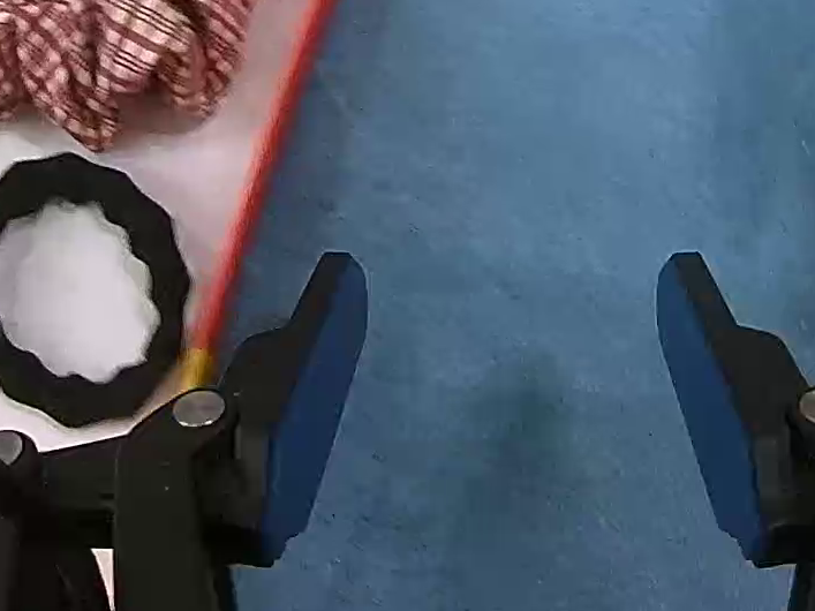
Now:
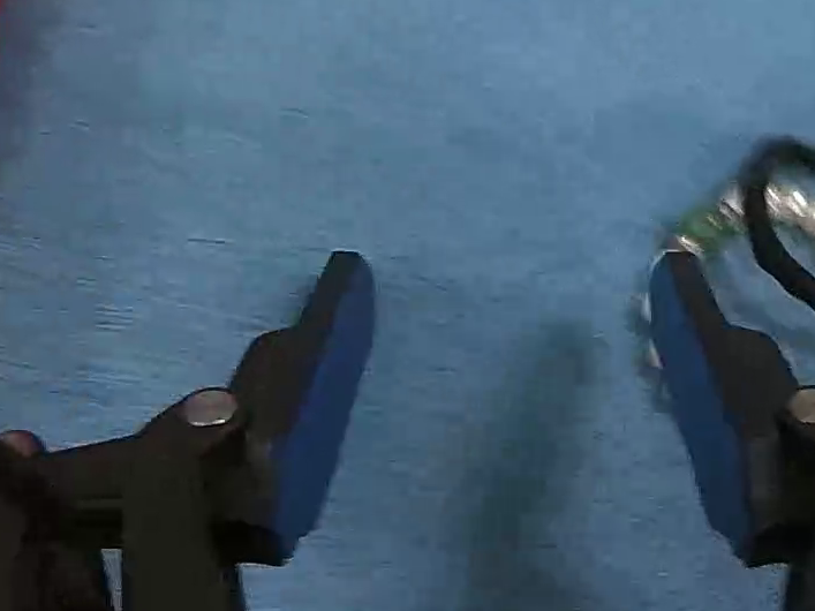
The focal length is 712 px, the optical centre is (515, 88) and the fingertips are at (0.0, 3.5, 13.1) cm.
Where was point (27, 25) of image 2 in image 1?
[308, 179]
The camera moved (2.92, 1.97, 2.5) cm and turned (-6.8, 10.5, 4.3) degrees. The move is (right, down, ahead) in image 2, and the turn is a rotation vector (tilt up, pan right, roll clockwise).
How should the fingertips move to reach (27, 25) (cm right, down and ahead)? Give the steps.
Same point in image 1: (308, 179)
Lens distortion: too large to triangulate
Depth ≈ 12.5 cm
Right of the camera ≈ -10.4 cm
Down from the camera ≈ -1.3 cm
Offset = (right, down, depth) − fingertips = (-10.4, -1.3, 12.5) − (0.0, 3.5, 13.1) = (-10.4, -4.8, -0.6) cm
Between the fingers? no
